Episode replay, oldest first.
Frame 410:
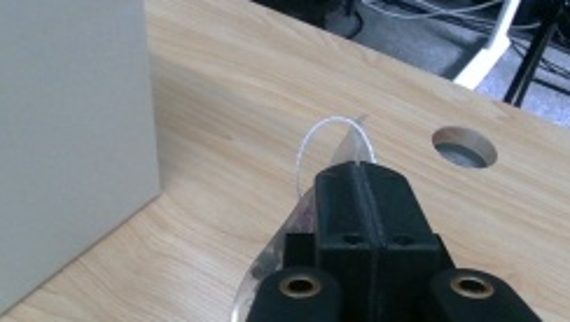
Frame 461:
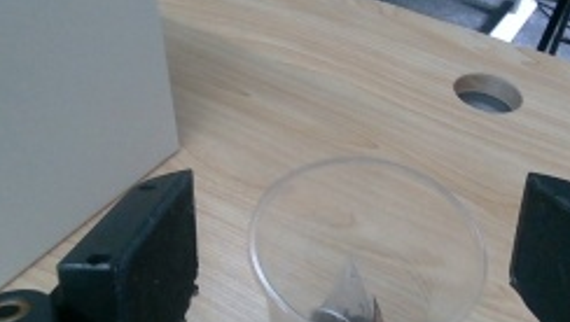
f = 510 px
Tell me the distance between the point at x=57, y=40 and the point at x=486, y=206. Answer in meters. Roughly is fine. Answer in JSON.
{"answer_m": 0.23}
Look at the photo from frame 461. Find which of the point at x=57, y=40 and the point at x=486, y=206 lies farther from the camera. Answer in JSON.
{"answer": "point at x=486, y=206"}
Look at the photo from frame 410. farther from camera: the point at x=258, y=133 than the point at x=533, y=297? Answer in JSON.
{"answer": true}
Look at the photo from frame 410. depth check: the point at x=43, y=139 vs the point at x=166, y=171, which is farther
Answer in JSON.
{"answer": "point at x=166, y=171"}
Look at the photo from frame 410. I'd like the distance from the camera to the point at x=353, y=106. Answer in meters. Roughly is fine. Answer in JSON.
{"answer_m": 0.41}
